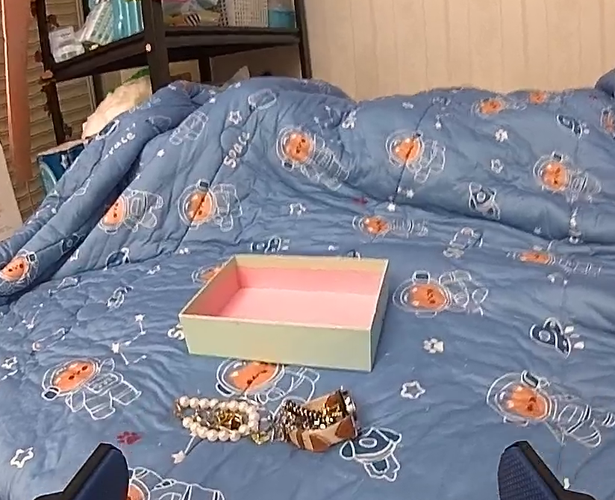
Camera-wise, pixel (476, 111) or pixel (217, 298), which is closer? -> pixel (217, 298)
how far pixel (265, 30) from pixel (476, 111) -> about 0.838 metres
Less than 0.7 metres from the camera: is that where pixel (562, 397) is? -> yep
